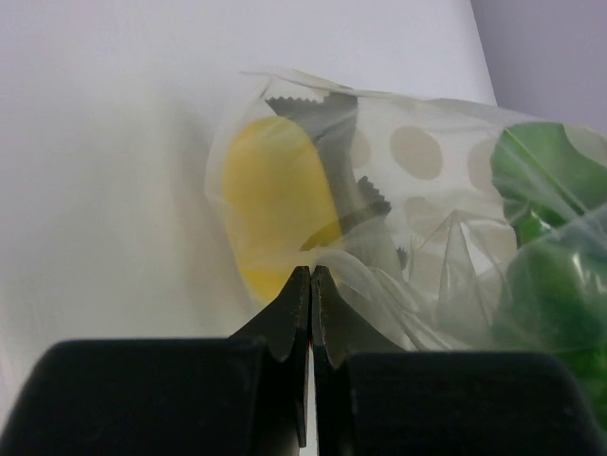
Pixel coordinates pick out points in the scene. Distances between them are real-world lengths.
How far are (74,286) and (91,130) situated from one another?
8.7cm

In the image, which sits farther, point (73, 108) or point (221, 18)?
point (221, 18)

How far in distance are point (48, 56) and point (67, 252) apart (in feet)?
0.356

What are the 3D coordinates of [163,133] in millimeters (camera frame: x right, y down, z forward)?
(-92, -60, 234)

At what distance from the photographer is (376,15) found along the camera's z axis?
0.392 metres

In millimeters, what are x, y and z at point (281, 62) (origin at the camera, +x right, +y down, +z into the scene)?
(-22, -136, 301)

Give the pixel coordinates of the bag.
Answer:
[428,190]

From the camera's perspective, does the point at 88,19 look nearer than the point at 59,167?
No

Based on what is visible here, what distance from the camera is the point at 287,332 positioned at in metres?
0.083

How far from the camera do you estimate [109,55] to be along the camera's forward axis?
22.1 centimetres

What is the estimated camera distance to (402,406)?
30 millimetres

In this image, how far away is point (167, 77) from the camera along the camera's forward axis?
241 mm

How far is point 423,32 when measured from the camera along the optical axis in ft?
1.462

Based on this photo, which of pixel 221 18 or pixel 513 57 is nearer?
pixel 221 18

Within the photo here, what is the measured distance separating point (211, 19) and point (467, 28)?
41.2 centimetres

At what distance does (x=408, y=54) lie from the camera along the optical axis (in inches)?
16.42

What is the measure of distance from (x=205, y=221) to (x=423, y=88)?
1.030ft

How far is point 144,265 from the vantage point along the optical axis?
8.44 inches
